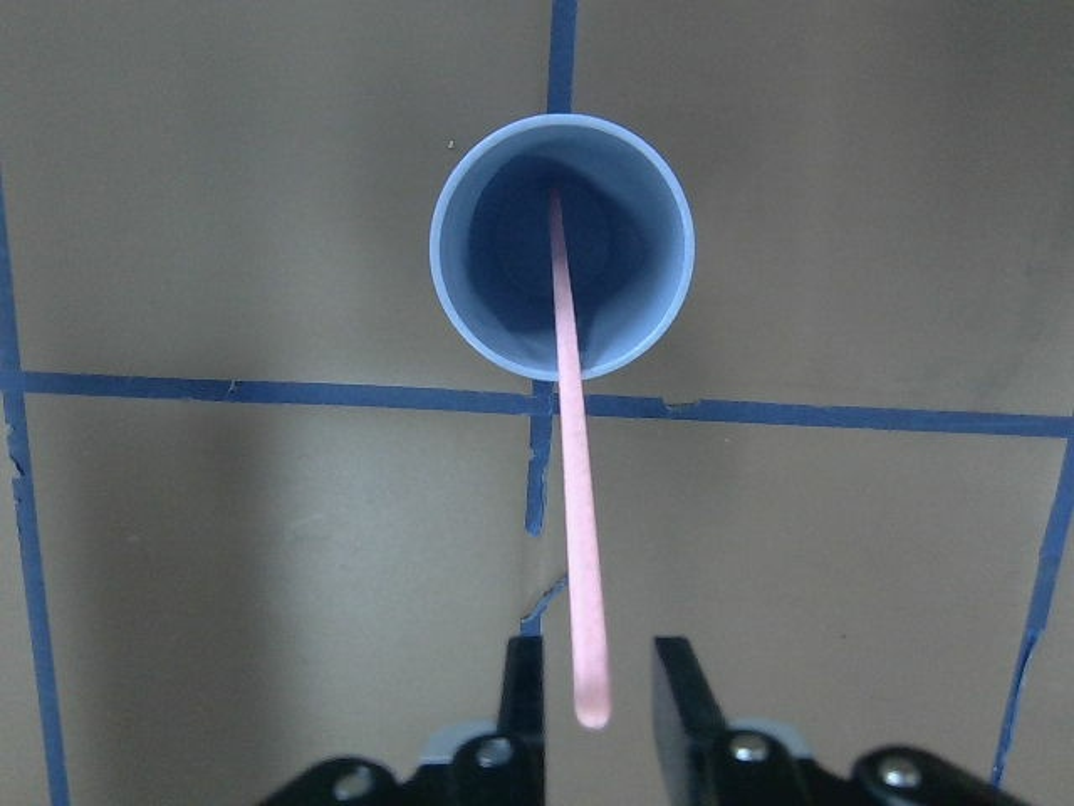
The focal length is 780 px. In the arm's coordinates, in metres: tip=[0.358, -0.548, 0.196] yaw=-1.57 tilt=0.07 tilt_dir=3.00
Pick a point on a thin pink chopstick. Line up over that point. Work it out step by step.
Thin pink chopstick: pixel (583, 554)
Spot straight below the gripper: (571, 452)
Offset right in the picture ≈ -0.002 m
Offset up in the picture ≈ 0.027 m (as if seen from straight overhead; perspective puts the point's pixel below the landing spot)
Picture right, in the arm's axes = (cos(yaw), sin(yaw)) = (cos(-1.57), sin(-1.57)) = (0.001, -1.000)
Picture up, in the arm's axes = (-sin(yaw), cos(yaw)) = (1.000, 0.001)
Move = offset right · picture right + offset up · picture up = -0.002 · (0.001, -1.000) + 0.027 · (1.000, 0.001) = (0.027, 0.002) m
Goal = tip + move = (0.358, -0.548) + (0.027, 0.002) = (0.385, -0.546) m
Distance to move = √(0.027² + 0.002²) = 0.027 m
Lined up already (within 0.02 m)? 0.027 ≥ 0.02, so no
